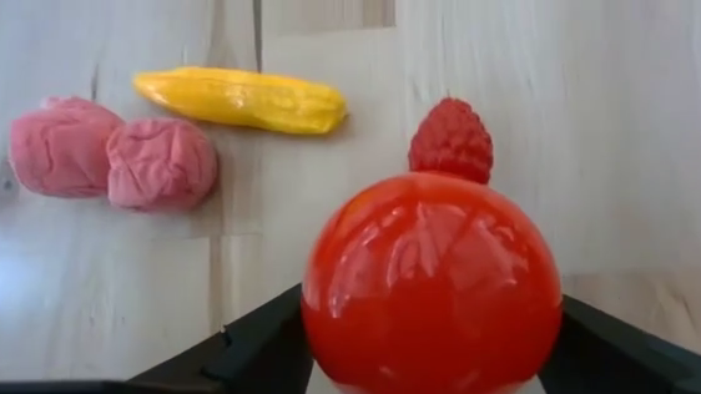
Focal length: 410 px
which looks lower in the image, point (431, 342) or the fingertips In the image, point (431, 342) appears lower than the fingertips.
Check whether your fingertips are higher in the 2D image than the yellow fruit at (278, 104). No.
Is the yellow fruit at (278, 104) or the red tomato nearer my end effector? That's the red tomato.
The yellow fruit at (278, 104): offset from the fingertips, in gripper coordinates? Go 0.040 m left, 0.049 m up and 0.025 m forward.
